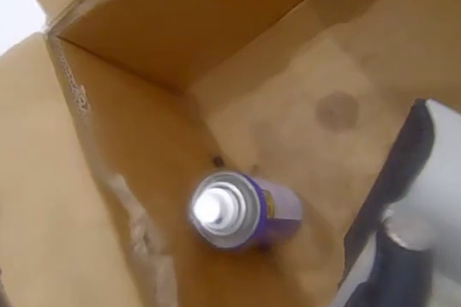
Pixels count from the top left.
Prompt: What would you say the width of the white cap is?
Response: 2.6 cm

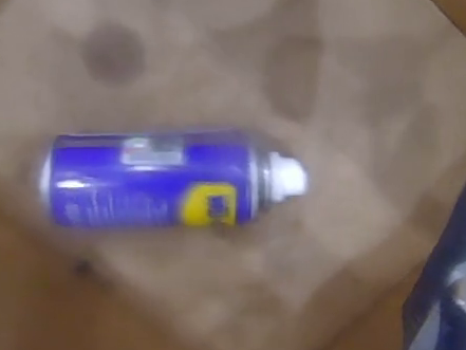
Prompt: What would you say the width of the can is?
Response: 4.2 cm

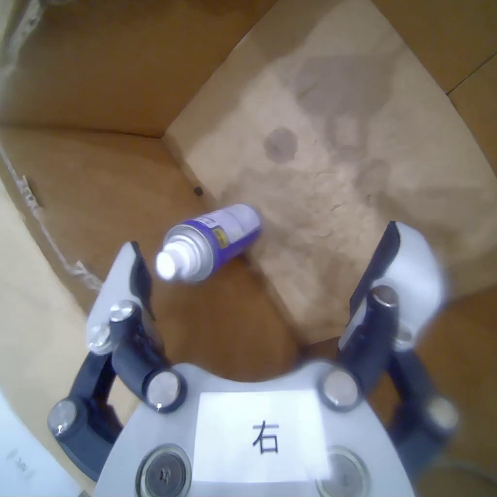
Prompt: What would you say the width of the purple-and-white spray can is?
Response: 4.3 cm

